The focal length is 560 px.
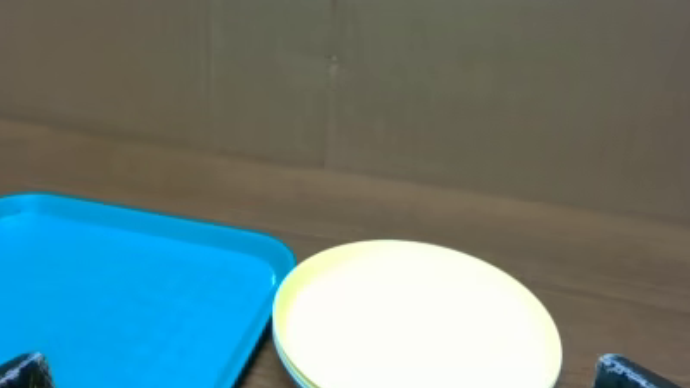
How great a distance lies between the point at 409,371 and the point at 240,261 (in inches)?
6.89

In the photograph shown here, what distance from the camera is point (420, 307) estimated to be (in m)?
0.412

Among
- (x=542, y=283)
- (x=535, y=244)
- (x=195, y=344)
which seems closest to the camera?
(x=195, y=344)

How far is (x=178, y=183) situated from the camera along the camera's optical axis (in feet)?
1.955

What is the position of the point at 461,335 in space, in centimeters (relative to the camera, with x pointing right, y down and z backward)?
(7.9, 9.6, -38.8)

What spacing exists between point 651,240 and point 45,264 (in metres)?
0.544

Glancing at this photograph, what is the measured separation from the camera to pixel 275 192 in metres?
0.594

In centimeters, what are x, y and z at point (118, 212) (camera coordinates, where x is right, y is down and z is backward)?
(-20.5, 1.7, -49.6)

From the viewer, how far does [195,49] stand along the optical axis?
64.7 cm

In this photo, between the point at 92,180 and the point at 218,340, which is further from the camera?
the point at 92,180

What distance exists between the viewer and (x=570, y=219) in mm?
579

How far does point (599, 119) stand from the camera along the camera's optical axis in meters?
0.572

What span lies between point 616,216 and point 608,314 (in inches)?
7.56

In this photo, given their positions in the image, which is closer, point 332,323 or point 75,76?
point 332,323

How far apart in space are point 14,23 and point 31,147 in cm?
17.7

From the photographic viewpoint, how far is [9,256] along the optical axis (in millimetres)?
445

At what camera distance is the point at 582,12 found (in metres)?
0.537

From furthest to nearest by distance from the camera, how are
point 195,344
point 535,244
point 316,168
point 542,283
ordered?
point 316,168 → point 535,244 → point 542,283 → point 195,344

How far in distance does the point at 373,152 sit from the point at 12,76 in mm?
503

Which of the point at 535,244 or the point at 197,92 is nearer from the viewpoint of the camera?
the point at 535,244

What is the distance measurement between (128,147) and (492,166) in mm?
433

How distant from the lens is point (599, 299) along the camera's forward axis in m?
0.454

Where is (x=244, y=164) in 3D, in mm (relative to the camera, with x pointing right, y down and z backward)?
(-120, -35, -658)
